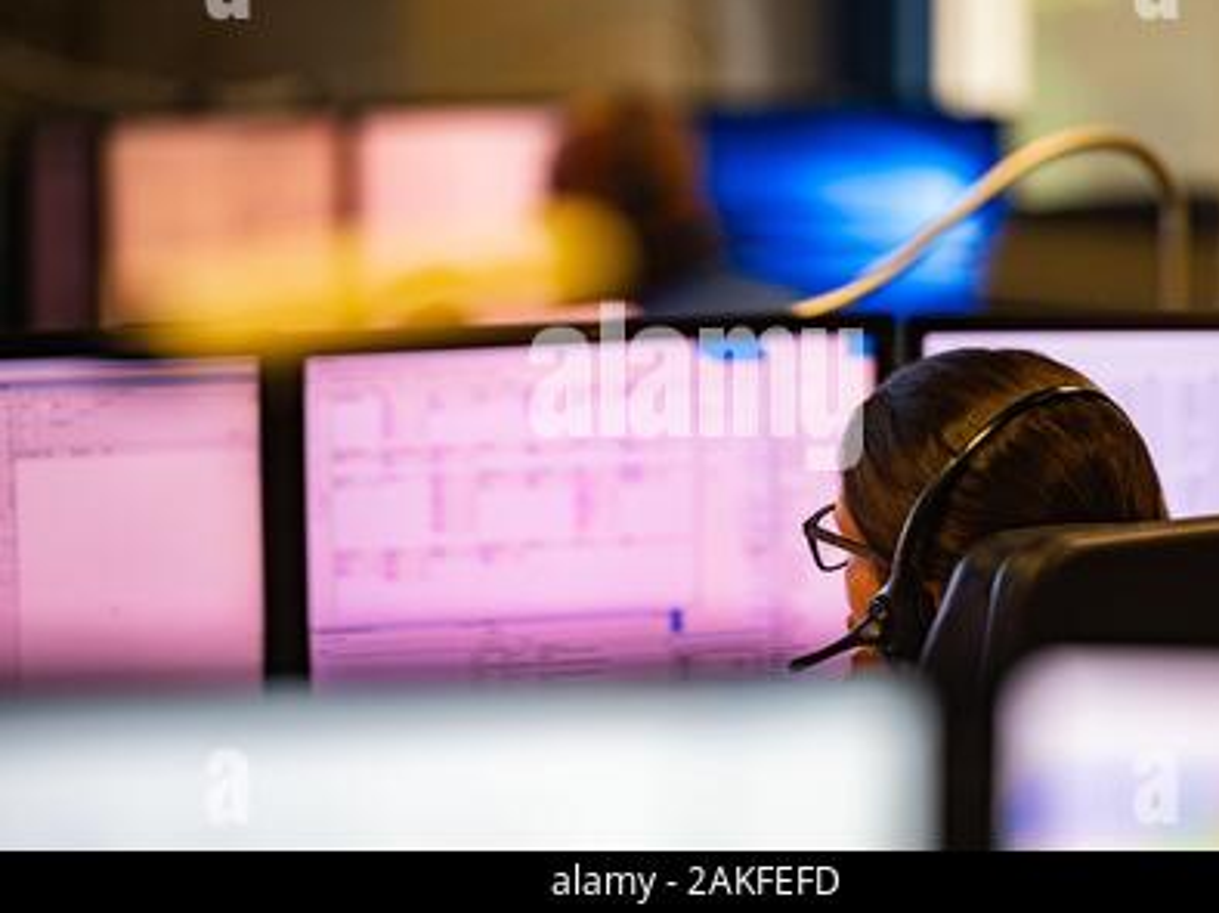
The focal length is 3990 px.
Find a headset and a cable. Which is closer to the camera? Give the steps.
Headset: at (926, 515), depth ≈ 259.3 cm
Cable: at (1010, 177), depth ≈ 317.5 cm
Comparison: 259.3 < 317.5
Closer: headset
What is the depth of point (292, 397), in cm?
288.9
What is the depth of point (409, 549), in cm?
290.2
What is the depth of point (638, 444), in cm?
293.6
